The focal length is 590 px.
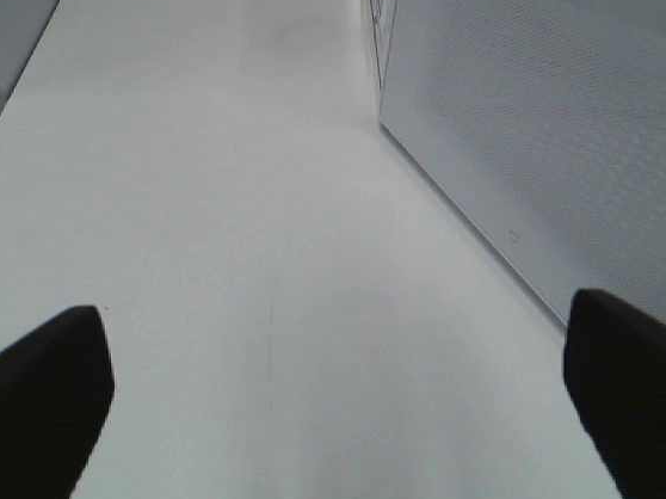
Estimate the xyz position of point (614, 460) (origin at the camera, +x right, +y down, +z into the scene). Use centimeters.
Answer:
(5.1, 3.8, 10.9)

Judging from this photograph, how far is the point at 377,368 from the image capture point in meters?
0.39

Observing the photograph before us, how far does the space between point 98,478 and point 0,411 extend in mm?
292

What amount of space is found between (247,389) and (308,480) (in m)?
0.07

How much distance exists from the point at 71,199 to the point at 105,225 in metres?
0.04

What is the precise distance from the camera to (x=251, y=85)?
57.2cm

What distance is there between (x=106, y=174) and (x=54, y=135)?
0.07m

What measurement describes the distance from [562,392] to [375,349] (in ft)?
0.40

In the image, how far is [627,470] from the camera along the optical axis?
0.10 m

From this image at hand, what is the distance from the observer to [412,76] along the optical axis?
0.46 m

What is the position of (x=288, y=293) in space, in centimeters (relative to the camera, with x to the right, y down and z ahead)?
(-3.2, 3.1, 42.5)

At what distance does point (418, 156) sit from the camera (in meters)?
0.50

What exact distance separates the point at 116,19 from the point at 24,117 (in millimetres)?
172

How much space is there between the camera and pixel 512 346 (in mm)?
405

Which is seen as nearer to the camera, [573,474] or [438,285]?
[573,474]

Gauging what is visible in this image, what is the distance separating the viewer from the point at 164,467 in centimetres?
34.8

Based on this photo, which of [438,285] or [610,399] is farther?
[438,285]

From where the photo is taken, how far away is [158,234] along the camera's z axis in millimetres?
453

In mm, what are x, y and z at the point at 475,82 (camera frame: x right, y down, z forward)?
(97, -113, 395)

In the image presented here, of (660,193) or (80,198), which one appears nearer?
(660,193)

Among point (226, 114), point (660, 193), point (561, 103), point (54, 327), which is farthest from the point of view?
point (226, 114)

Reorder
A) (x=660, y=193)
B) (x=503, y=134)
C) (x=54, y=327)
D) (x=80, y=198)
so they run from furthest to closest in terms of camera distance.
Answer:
(x=80, y=198)
(x=503, y=134)
(x=660, y=193)
(x=54, y=327)

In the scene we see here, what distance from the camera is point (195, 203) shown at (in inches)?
18.66
